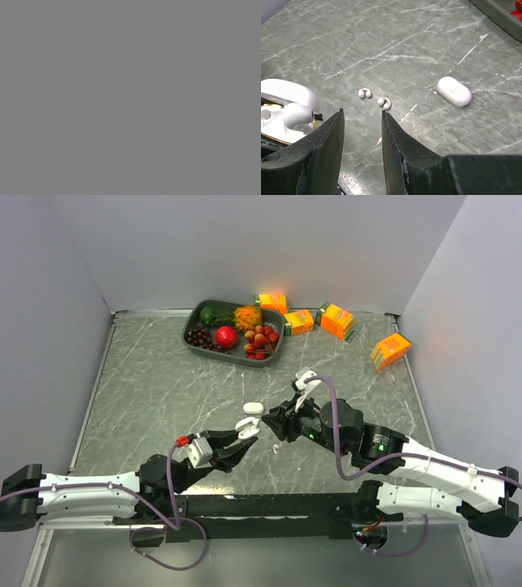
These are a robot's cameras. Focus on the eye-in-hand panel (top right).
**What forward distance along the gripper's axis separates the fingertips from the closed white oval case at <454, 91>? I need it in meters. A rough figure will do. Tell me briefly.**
Looks like 0.18 metres.

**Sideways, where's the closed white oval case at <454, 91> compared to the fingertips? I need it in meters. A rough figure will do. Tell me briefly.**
Around 0.16 metres right.

